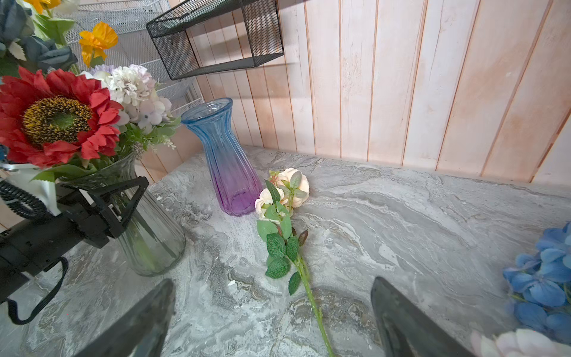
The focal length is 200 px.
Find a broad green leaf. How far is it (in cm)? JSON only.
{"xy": [278, 268], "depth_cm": 32.8}
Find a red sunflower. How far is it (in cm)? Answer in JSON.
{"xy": [58, 110], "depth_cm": 19.9}
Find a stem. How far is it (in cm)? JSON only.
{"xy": [300, 264], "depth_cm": 30.8}
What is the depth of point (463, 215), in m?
0.326
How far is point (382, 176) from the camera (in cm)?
44.1
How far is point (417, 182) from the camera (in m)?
0.404
